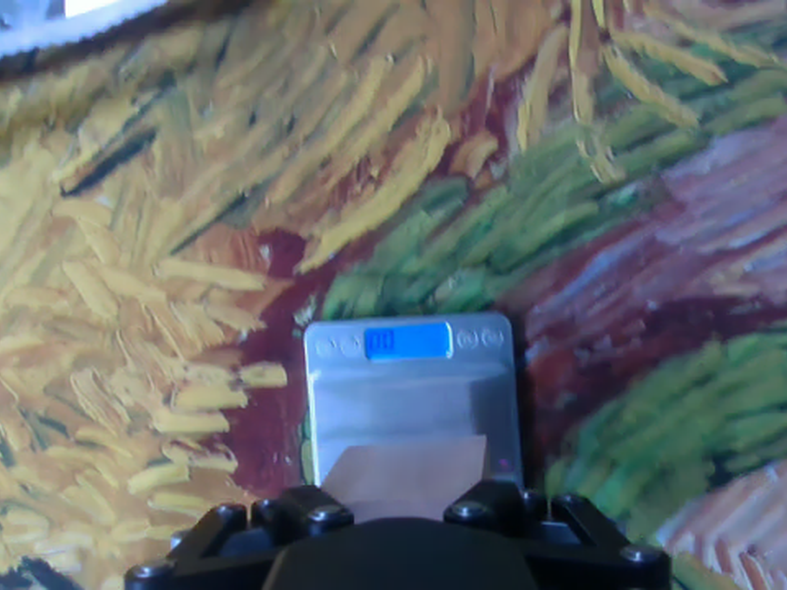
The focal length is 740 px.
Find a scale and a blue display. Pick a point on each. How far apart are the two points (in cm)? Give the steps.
Scale: at (412, 376), depth ≈ 35.6 cm
Blue display: at (400, 343), depth ≈ 35.7 cm
Offset across the image ≈ 1.7 cm
Depth offset = 35.7 - 35.6 = 0.1 cm
Distance = √(offset across the image² + depth offset²) = √(1.7² + 0.1²) = 1.7 cm
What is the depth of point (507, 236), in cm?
36.1
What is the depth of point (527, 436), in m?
0.365
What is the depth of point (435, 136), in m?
0.361
